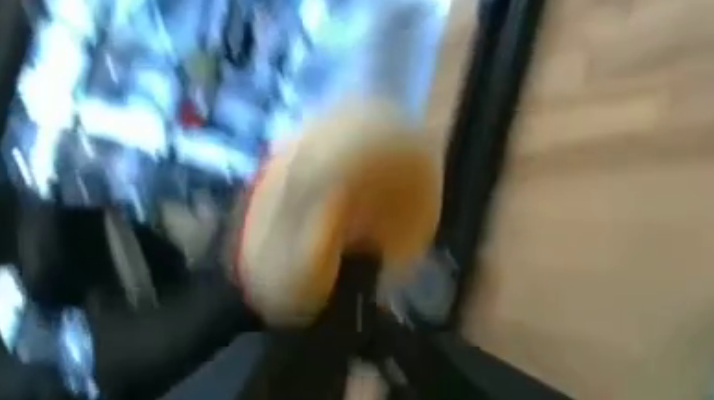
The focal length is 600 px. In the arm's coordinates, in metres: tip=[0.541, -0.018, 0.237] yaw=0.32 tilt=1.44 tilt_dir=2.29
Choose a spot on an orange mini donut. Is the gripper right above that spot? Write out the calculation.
Orange mini donut: at (331, 229)
Where the gripper would land: right of the picture
Error right in the picture ~ 0.003 m
Error up in the picture ~ 0.031 m
Picture right, in the arm's axes = (cos(yaw), sin(yaw)) = (cos(0.32), sin(0.32)) = (0.949, 0.315)
Picture up, in the arm's axes = (-sin(yaw), cos(yaw)) = (-0.315, 0.949)
Move = error right * picture right + error up * picture up = 0.003 * (0.949, 0.315) + 0.031 * (-0.315, 0.949) = (-0.007, 0.030) m
New position = tip + move = (0.541, -0.018) + (-0.007, 0.030) = (0.534, 0.012) m
Length of the move = sqrt((-0.007)**2 + 0.030**2) = 0.031 m
Lined up (within 0.02 m)? 0.031 >= 0.02, so no
